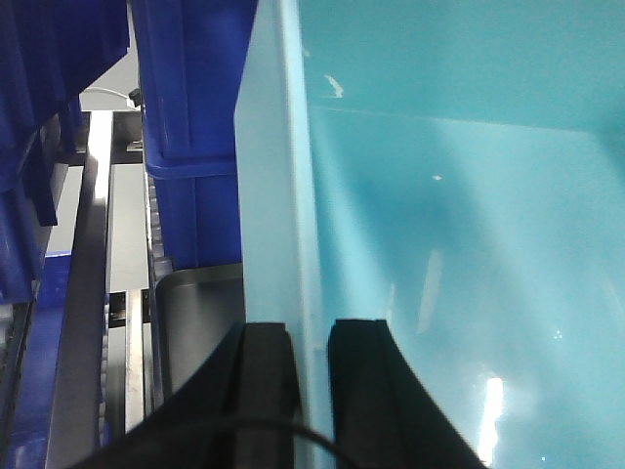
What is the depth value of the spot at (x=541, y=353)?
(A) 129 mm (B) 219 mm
(B) 219 mm
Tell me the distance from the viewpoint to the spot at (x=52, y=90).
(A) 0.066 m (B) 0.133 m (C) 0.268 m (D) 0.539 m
(D) 0.539 m
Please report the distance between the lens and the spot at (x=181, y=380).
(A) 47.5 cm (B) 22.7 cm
(A) 47.5 cm
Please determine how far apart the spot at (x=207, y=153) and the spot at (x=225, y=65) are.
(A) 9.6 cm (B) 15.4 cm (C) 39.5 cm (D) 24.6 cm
(A) 9.6 cm
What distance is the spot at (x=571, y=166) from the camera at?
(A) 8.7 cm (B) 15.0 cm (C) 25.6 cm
(C) 25.6 cm
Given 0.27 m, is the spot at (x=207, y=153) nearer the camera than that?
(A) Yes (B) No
(B) No
